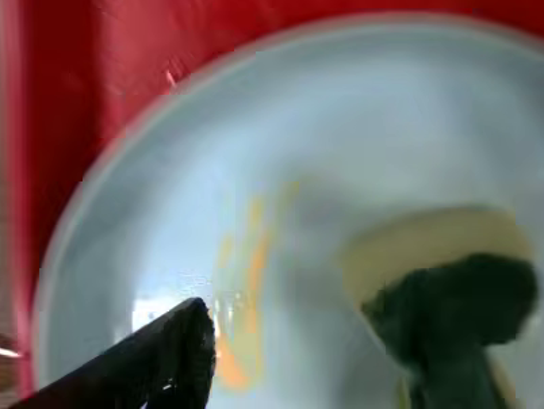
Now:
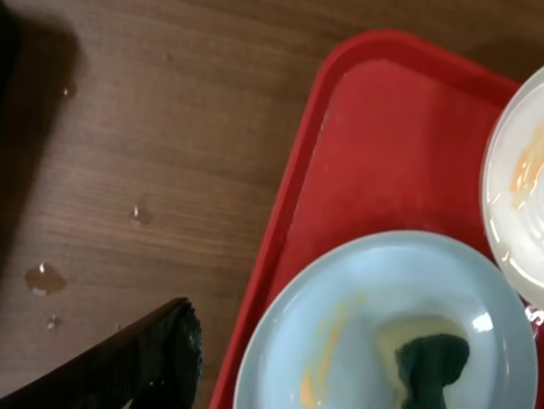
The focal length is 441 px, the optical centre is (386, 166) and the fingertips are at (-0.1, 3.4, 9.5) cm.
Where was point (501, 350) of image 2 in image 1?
out of view
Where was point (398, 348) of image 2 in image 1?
[369, 301]
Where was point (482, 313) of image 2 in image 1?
out of view
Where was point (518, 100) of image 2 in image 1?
out of view
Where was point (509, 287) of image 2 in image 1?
out of view
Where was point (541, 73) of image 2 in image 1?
out of view
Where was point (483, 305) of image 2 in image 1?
out of view
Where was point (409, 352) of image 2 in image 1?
[392, 310]
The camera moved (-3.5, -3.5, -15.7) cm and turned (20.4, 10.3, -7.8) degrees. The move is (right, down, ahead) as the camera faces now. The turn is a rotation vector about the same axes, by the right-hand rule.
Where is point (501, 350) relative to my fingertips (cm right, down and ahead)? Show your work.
In image 1: out of view, so can't triangulate
Estimated depth: about 28.7 cm
Right of the camera = (x - centre x) * depth / focal length = (501 - 386) * 28.7 / 441 = 7.5 cm
Down from the camera = (y - centre y) * depth / focal length = (350 - 166) * 28.7 / 441 = 12.0 cm
From the fingertips = (right, down, depth) - fingertips = (7.5, 12.0, 28.7) - (-0.1, 3.4, 9.5) = (7.6, 8.6, 19.2) cm
Between the fingers? no
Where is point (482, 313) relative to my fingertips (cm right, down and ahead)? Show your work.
In image 1: out of view, so can't triangulate
Estimated depth: about 28.5 cm
Right of the camera = (x - centre x) * depth / focal length = (482 - 386) * 28.5 / 441 = 6.2 cm
Down from the camera = (y - centre y) * depth / focal length = (313 - 166) * 28.5 / 441 = 9.5 cm
From the fingertips = (right, down, depth) - fingertips = (6.2, 9.5, 28.5) - (-0.1, 3.4, 9.5) = (6.3, 6.1, 19.0) cm
Between the fingers? no
